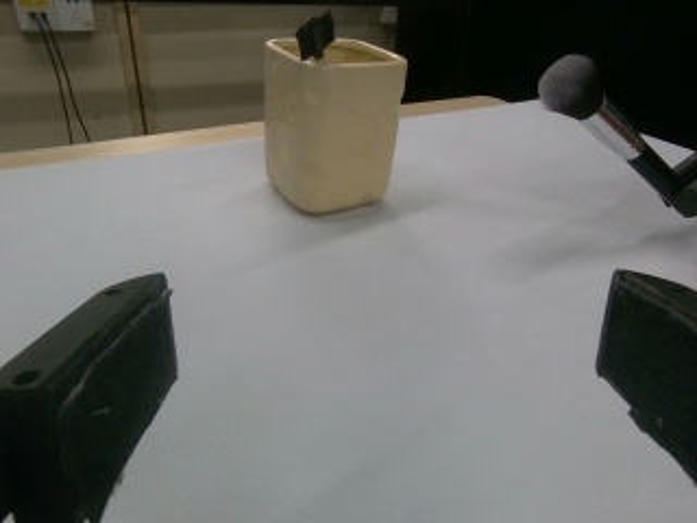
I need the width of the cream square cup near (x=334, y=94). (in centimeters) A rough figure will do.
Approximately 10cm
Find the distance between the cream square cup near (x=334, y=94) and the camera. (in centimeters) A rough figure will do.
Approximately 30cm
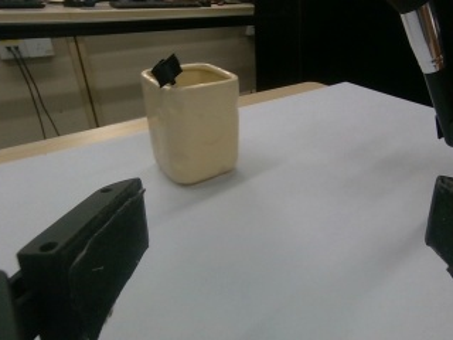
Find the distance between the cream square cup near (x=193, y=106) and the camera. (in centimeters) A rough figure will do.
Approximately 28cm
